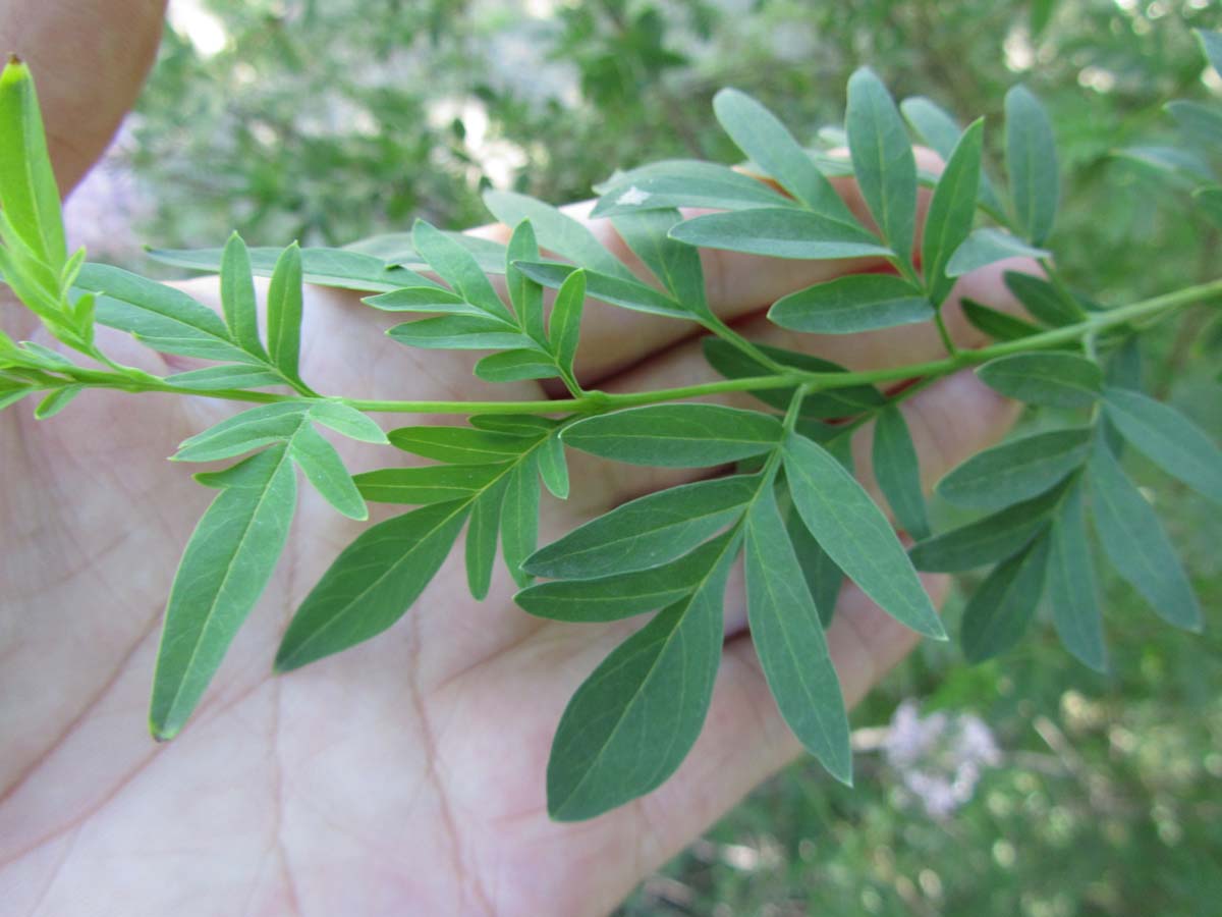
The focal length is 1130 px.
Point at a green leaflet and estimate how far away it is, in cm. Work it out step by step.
Location: (220, 580)
Opposite edges: (154, 736), (279, 445)
Size in the image = sqrt((279 - 154)**2 + (736 - 445)**2) = 317 px
True size ~ 3.9 cm
Depth = focal length * true size / size in the image = 1130 * 3.9 / 317 = 13.9 cm
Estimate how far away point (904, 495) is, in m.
0.197
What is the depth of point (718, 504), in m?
0.166
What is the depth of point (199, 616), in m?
0.138
